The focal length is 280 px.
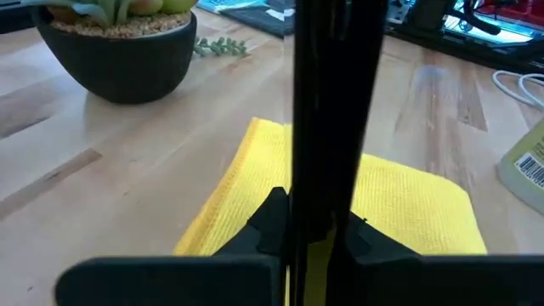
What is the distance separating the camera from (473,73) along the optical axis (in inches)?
16.15

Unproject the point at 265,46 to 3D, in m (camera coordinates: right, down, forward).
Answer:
(-0.012, -0.145, 0.363)

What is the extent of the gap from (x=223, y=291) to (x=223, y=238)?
114 millimetres

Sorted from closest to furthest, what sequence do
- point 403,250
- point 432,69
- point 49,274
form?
point 403,250, point 49,274, point 432,69

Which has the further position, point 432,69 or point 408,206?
point 432,69

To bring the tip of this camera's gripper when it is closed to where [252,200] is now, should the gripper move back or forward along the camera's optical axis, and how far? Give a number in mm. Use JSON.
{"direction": "forward", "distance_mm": 61}

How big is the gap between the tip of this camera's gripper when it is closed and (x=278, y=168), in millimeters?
85

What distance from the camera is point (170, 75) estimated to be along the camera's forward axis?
22.2 centimetres

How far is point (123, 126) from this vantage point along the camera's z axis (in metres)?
0.209

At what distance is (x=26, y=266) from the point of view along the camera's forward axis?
125 mm

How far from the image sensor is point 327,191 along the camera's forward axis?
0.061 meters

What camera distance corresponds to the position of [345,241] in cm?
6.6

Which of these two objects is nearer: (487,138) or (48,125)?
(48,125)

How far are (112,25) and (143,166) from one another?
95mm

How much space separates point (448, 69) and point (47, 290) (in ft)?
1.622

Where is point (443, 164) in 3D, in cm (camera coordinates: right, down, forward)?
(14.6, 0.8, 23.6)

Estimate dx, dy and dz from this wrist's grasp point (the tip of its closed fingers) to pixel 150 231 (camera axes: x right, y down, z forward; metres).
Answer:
(-0.077, 0.022, 0.037)

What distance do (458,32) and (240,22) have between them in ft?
1.163

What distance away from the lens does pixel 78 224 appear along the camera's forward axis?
14.4 cm

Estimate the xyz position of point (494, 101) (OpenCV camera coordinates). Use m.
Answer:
(0.282, -0.069, 0.349)

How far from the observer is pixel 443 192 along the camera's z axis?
0.197m

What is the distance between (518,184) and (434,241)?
11.3 centimetres

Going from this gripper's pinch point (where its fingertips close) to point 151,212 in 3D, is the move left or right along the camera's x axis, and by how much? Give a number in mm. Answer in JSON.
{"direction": "left", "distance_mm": 80}

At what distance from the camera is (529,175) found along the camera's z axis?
0.207 metres

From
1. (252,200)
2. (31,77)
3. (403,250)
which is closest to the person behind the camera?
(403,250)

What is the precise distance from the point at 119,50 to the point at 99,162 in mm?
76
